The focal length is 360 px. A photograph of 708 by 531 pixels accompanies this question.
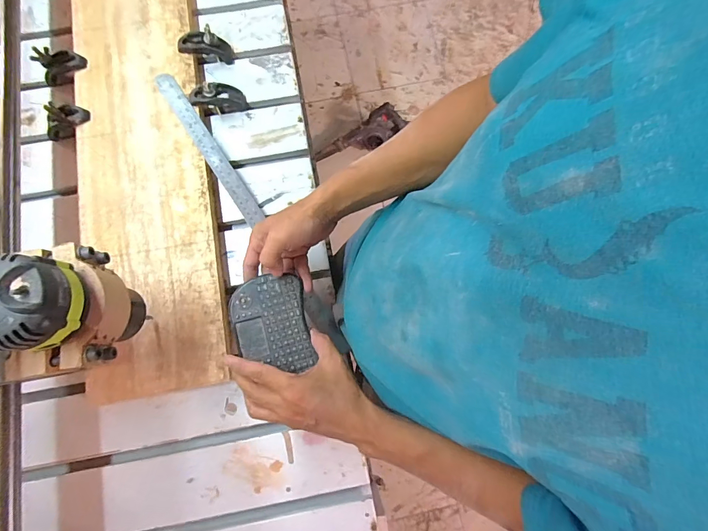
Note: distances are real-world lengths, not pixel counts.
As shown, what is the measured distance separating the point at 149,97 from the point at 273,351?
17.94 inches

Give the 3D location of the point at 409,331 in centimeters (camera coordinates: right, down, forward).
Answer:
(4.8, 5.8, 32.2)

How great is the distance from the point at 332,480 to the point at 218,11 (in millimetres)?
795

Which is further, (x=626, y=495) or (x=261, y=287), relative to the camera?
(x=261, y=287)

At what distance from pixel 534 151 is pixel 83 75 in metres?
0.694

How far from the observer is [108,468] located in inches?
19.34

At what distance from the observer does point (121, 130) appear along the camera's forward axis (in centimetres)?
54.8

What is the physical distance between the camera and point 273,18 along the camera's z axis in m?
0.637

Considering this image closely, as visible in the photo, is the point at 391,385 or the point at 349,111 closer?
the point at 391,385

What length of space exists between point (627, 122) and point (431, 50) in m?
1.644

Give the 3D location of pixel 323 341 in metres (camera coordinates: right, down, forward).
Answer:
(-0.037, 0.091, 0.432)

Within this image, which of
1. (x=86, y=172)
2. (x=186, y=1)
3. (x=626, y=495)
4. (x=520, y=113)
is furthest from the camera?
(x=186, y=1)

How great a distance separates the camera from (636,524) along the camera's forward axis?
0.558 feet

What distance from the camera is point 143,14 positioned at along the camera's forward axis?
58.8 cm

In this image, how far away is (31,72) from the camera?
0.578m

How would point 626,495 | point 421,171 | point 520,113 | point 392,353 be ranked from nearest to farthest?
point 626,495, point 520,113, point 392,353, point 421,171

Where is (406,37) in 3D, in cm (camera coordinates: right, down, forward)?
(22.2, -97.5, 154.6)

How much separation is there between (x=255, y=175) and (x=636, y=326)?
537 millimetres

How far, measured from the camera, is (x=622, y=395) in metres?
0.162

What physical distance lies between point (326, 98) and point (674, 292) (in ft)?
4.994

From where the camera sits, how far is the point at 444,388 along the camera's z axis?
29.8 centimetres

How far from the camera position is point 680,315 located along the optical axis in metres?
0.146
